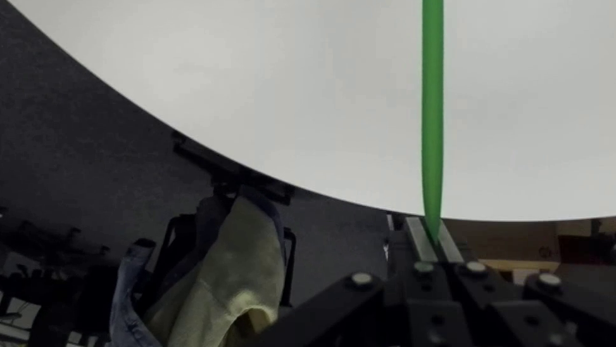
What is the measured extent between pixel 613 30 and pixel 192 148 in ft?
6.427

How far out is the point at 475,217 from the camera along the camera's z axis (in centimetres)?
76.2

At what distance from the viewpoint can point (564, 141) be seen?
557 millimetres

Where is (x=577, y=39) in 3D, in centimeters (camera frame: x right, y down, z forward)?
(27.3, -13.6, 42.8)

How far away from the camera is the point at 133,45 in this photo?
0.549 m

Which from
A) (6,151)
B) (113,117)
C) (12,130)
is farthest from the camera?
(6,151)

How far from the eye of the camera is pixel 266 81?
0.560 meters

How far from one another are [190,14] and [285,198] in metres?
1.869

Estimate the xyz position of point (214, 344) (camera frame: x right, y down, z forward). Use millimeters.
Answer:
(-284, 526, 1330)

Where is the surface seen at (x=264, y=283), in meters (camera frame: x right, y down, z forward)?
(-0.133, 0.343, 1.352)

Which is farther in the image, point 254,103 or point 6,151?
point 6,151

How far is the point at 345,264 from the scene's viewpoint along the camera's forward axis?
10.260 ft

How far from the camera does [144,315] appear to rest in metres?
1.380

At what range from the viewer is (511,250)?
1732 mm

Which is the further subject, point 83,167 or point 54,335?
point 54,335

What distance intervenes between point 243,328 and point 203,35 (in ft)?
3.693

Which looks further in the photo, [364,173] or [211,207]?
[211,207]

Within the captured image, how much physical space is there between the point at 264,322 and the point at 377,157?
0.888 meters

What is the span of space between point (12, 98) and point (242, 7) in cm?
207.6

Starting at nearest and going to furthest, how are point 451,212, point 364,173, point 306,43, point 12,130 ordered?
point 306,43 < point 364,173 < point 451,212 < point 12,130

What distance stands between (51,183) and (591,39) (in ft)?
9.951

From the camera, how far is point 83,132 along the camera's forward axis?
7.365 ft

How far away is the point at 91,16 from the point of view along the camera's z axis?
1.712ft
